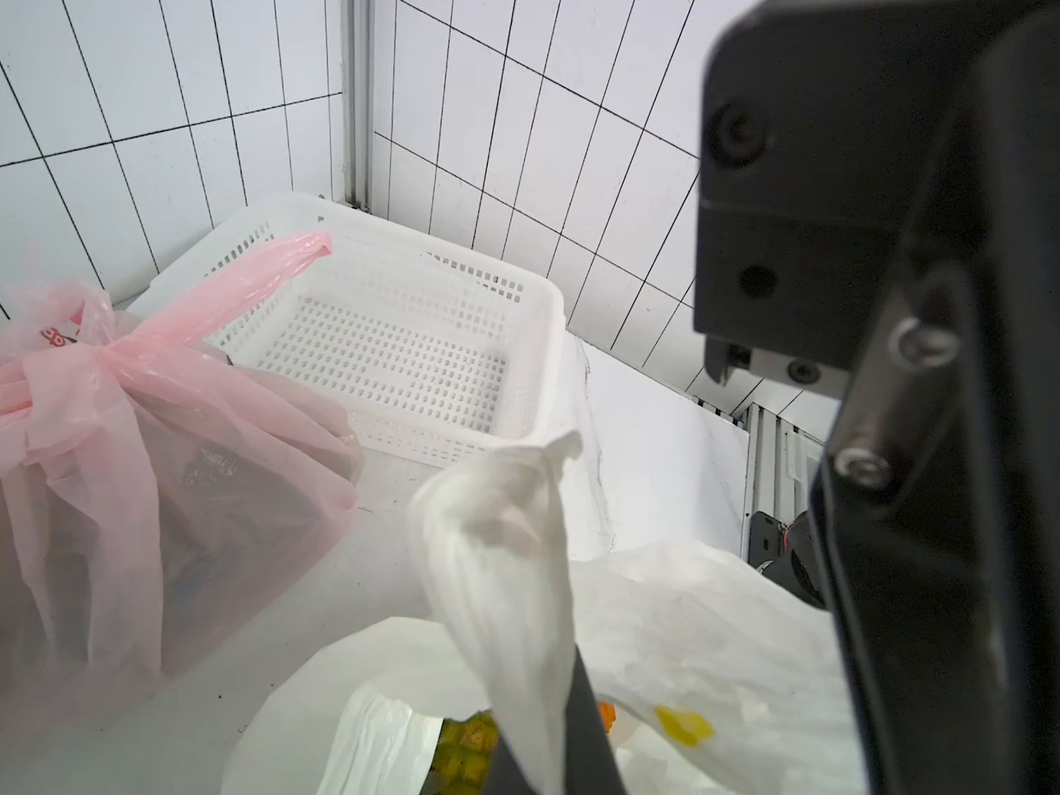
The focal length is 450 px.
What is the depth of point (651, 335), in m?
0.701
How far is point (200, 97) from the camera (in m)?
0.470
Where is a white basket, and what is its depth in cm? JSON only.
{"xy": [413, 326], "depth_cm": 57.7}
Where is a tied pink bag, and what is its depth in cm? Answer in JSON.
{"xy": [112, 489], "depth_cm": 22.7}
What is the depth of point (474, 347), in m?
0.590
